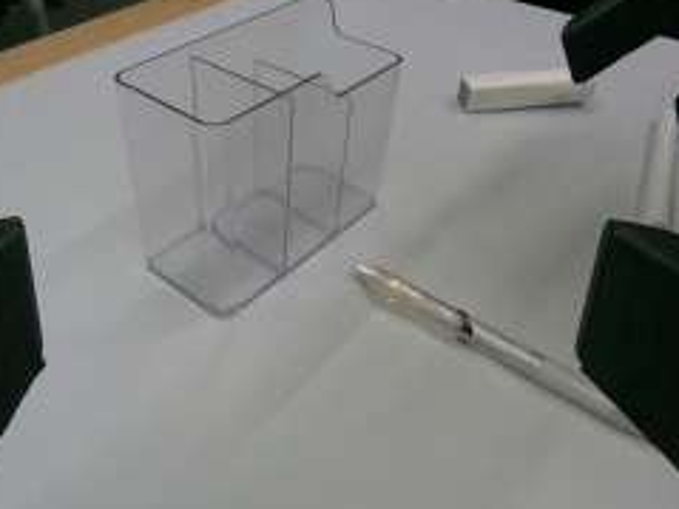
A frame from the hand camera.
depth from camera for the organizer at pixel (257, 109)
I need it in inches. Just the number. 9
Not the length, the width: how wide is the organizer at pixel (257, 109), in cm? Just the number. 13
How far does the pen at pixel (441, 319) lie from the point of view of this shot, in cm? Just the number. 28
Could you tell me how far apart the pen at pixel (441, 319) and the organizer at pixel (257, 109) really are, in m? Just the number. 0.13
